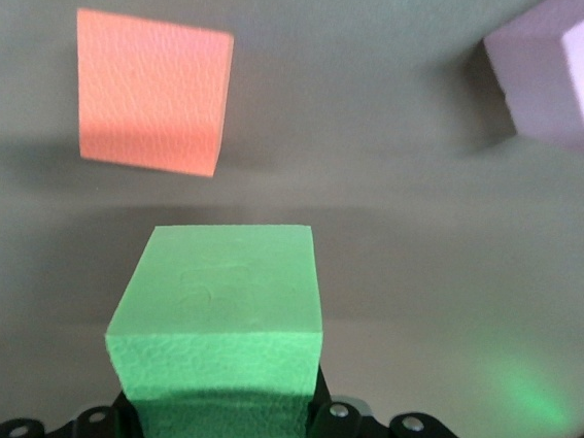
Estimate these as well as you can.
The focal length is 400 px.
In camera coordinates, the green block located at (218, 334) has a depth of 10.8 cm.
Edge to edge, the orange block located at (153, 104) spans 6.0 cm.
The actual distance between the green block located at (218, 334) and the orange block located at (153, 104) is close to 10.1 cm.
